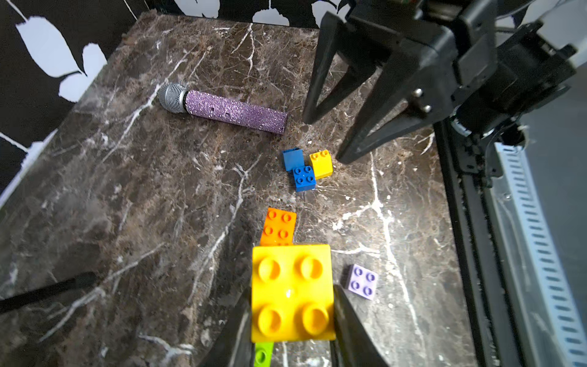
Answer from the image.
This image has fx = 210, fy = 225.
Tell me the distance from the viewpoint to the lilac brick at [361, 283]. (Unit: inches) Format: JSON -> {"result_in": 10}
